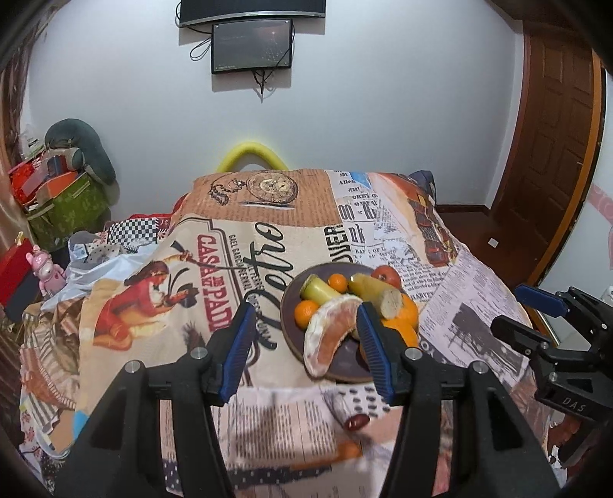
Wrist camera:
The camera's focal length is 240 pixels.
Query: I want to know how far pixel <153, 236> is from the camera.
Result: Pixel <153, 236> sits about 0.674 m away.
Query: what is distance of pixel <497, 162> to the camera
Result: Looks like 1.515 m.
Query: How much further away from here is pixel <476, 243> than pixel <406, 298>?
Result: About 1.168 m.
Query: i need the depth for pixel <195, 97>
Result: It's 0.948 m away.
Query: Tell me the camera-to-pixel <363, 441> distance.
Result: 0.187 m or so.
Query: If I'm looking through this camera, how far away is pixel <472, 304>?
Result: Roughly 0.335 m.
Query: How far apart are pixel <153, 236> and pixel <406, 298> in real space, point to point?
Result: That's roughly 0.757 m.
